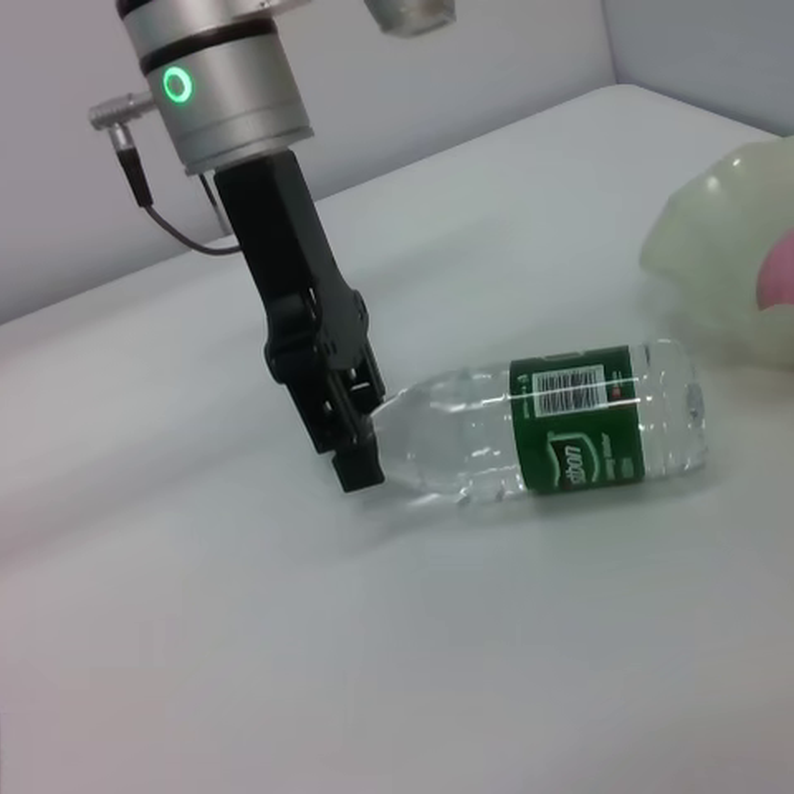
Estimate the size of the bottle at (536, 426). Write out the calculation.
Actual span ≈ 14.6 cm
Endpoints: (379, 448), (702, 404)
Span in the image = √((702 - 379)² + (448 - 404)²) = 326 px
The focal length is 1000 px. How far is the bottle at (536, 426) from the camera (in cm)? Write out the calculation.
Distance = focal length × actual span / span in the image = 1000 × 14.6 / 326 = 44.8 cm
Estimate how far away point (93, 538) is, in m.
0.529
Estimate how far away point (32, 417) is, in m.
0.656
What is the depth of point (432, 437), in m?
0.443
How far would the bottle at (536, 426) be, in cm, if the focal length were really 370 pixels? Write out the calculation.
Distance = focal length × actual span / span in the image = 370 × 14.6 / 326 = 16.6 cm
